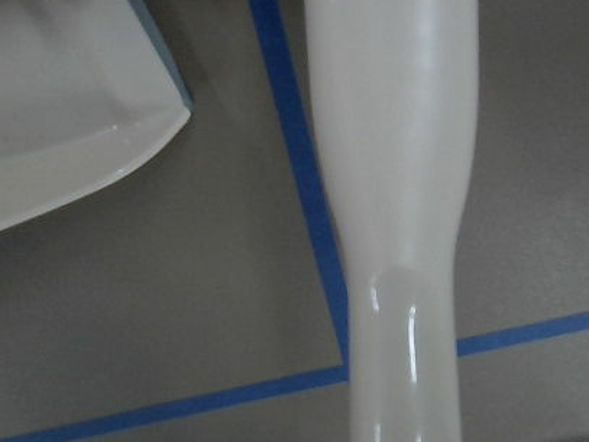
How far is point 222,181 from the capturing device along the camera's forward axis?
269 mm

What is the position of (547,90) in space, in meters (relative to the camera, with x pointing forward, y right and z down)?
(0.253, 0.098, -0.051)

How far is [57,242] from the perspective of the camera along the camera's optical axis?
28.1cm

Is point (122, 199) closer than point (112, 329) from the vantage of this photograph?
Yes

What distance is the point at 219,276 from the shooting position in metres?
0.29

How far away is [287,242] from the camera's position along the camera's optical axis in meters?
0.28

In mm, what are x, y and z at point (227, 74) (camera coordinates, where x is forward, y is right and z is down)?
(249, -24, -53)

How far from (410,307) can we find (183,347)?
0.633 ft

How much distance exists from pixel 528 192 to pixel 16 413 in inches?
9.94

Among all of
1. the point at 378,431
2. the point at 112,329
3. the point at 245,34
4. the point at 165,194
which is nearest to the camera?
the point at 378,431

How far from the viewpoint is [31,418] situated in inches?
12.64

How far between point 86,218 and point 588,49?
0.677 feet

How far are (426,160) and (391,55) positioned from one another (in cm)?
2.2

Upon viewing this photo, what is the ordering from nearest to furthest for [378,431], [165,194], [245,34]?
[378,431] < [245,34] < [165,194]

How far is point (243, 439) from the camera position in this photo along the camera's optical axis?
1.080 ft

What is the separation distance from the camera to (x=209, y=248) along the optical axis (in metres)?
0.28

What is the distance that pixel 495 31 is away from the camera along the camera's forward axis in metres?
0.24

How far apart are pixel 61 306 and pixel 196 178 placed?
0.277 feet

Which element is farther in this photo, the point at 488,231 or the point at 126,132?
the point at 488,231

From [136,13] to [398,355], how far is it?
0.529 feet

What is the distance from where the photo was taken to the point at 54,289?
0.29m

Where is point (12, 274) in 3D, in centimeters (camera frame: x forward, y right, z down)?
(28.7, -11.6, 2.2)

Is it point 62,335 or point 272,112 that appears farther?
point 62,335
